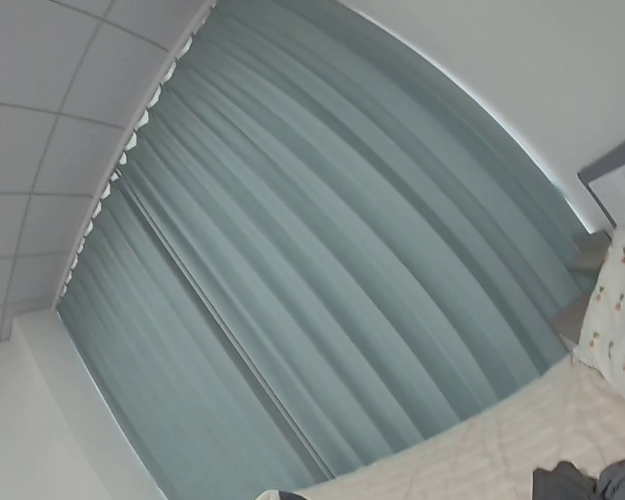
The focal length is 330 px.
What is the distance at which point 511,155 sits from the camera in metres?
1.355

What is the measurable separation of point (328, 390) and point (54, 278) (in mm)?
2672

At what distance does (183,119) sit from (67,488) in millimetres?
3033

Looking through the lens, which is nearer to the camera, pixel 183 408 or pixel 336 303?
pixel 336 303

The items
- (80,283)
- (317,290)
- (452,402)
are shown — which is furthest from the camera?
(80,283)

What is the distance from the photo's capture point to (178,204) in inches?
79.05

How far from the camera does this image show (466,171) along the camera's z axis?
1423mm

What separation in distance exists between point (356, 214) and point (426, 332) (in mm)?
611

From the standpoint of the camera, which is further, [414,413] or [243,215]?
[243,215]

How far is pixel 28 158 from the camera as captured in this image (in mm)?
1660

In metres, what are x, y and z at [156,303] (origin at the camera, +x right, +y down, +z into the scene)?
(-1.057, 0.334, 2.090)

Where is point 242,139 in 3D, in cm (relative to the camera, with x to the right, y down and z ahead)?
(-35.9, -61.5, 182.7)

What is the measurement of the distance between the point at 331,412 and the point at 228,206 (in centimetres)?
125.0

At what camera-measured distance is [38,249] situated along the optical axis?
2.152 metres

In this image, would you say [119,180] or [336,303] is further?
[119,180]

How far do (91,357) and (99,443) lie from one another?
31.61 inches

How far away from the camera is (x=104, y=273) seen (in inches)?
92.55

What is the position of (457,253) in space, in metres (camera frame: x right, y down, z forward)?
(0.615, -0.004, 1.413)

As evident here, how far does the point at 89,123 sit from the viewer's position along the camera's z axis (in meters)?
1.887

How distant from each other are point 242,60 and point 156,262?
1357mm

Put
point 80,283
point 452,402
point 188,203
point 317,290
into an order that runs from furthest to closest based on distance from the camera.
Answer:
1. point 80,283
2. point 188,203
3. point 317,290
4. point 452,402

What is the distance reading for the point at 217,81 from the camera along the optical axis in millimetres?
1897

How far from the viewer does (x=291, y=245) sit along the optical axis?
5.585 ft
